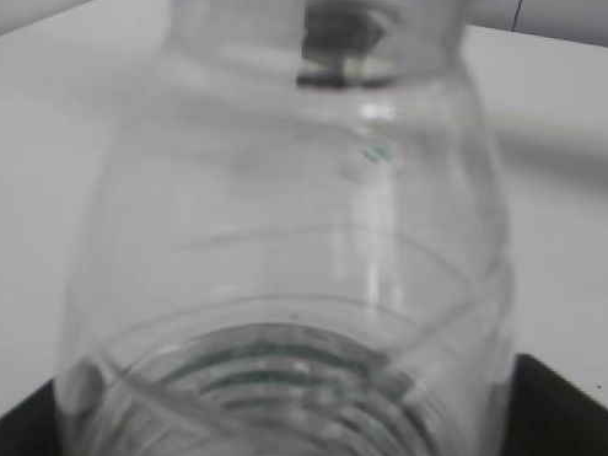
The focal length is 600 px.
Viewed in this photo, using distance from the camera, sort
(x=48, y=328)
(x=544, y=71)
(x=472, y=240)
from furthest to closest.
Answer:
(x=544, y=71)
(x=472, y=240)
(x=48, y=328)

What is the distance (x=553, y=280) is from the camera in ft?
0.984

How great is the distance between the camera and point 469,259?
0.965 ft

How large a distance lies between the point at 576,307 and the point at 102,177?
0.247m

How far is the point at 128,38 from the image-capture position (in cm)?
51.2

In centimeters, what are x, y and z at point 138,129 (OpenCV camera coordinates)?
(-10.1, -6.0, 36.4)

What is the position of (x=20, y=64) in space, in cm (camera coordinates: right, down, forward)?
(-21.1, -12.1, 44.7)

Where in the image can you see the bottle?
[289,256]

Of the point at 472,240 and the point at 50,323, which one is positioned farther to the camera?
the point at 472,240

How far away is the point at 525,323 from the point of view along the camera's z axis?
0.894ft

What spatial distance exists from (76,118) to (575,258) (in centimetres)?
30.8

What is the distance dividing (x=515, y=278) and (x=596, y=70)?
0.333m

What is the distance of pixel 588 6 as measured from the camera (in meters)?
0.576

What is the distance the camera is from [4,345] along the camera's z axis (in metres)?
0.233

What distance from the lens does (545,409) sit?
9.9 cm

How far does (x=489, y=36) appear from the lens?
0.592 m

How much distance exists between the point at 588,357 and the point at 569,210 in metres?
0.117

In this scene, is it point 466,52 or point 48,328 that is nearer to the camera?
point 48,328
